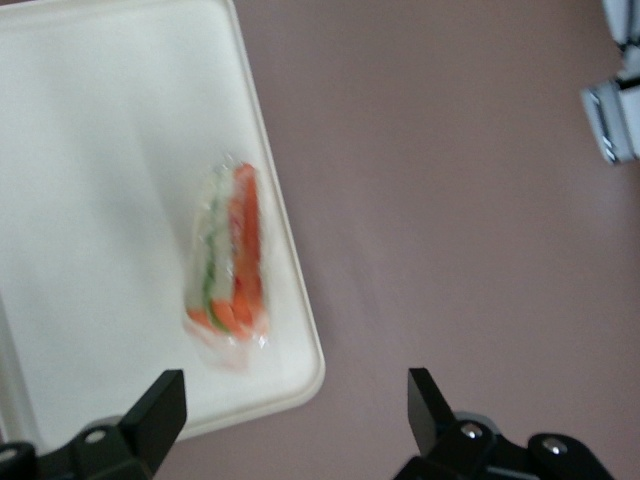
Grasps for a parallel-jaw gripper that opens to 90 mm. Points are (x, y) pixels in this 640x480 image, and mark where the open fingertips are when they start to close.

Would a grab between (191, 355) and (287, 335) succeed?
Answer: No

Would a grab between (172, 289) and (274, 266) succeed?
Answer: Yes

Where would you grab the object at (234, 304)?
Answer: [[176, 253], [274, 248]]

